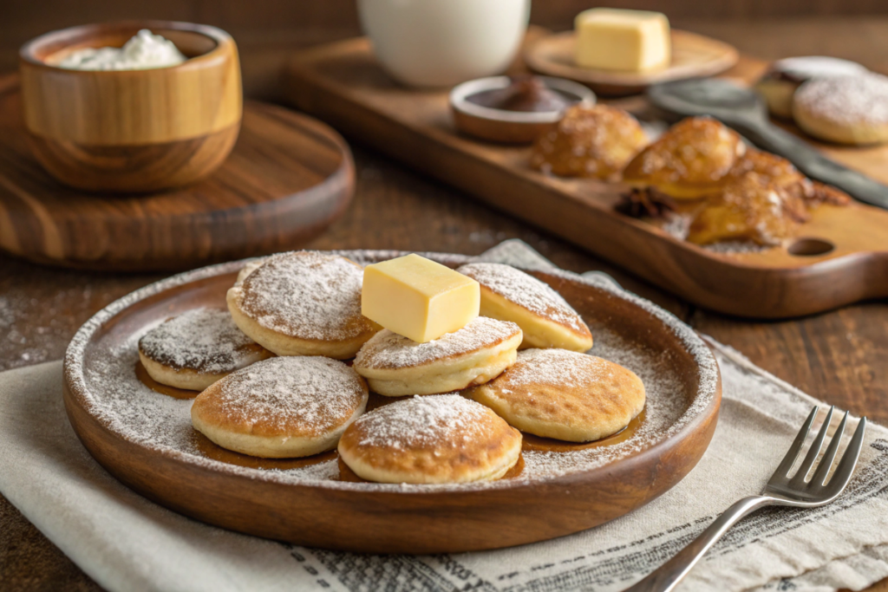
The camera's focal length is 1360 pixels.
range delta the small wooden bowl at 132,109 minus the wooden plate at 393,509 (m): 0.197
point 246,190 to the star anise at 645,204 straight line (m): 0.195
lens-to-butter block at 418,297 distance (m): 0.462
